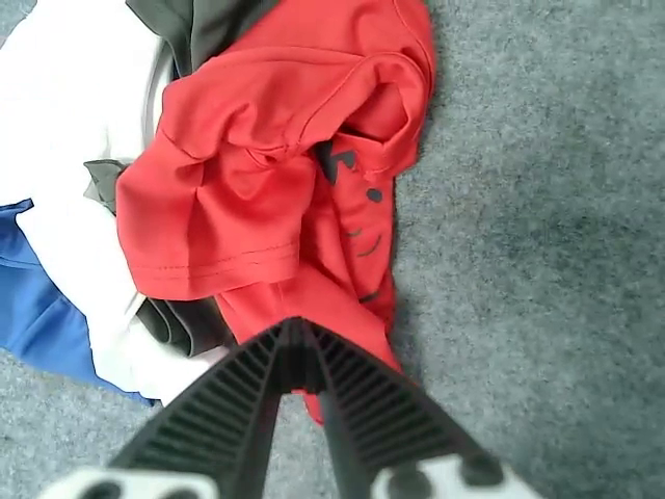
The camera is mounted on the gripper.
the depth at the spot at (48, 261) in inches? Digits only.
10.6
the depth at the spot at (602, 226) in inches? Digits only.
9.9
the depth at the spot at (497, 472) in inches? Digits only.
3.0
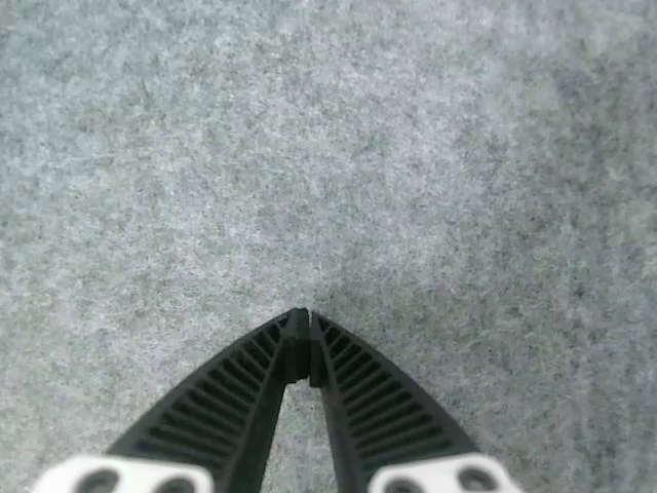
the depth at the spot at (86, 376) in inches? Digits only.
5.4
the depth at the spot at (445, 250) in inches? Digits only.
5.5
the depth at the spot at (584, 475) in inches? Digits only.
5.2
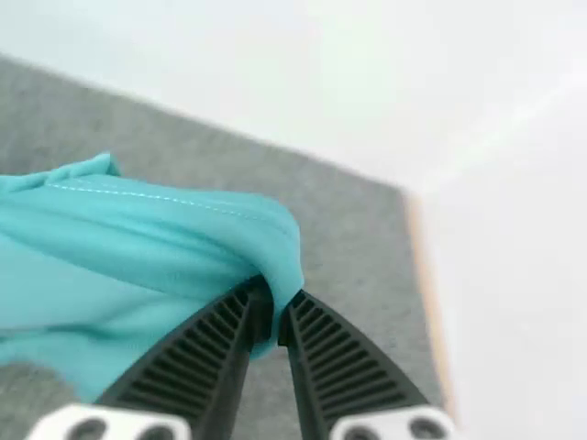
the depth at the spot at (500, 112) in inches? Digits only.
21.2
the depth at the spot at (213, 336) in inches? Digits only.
4.0
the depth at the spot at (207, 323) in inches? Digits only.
4.1
